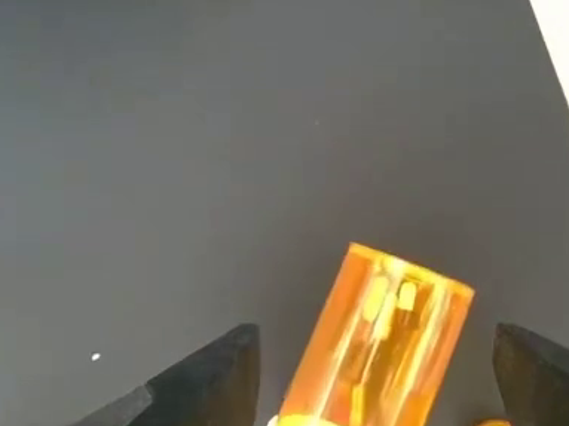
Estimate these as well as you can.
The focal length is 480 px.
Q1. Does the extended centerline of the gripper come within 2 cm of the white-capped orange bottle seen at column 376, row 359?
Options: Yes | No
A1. Yes

